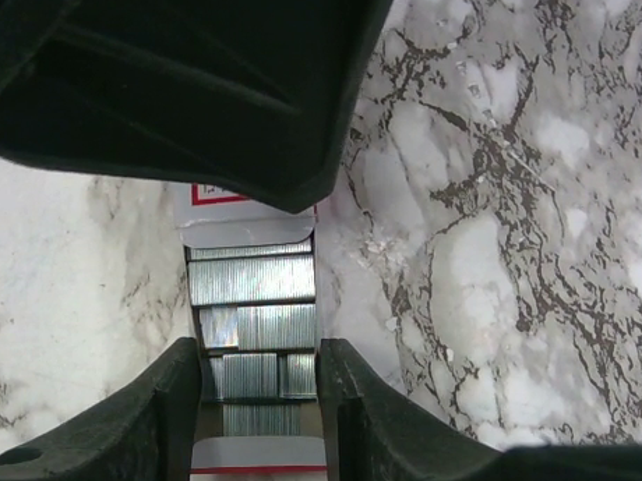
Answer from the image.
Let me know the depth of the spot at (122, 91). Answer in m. That's 0.084 m.
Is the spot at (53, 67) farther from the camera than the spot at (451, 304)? No.
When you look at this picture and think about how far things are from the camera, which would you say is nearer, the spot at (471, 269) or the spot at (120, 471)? The nearer one is the spot at (120, 471).
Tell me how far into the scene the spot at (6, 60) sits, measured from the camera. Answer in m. 0.060 m or so.
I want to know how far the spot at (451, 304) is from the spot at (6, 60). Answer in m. Around 0.122 m, point to point.
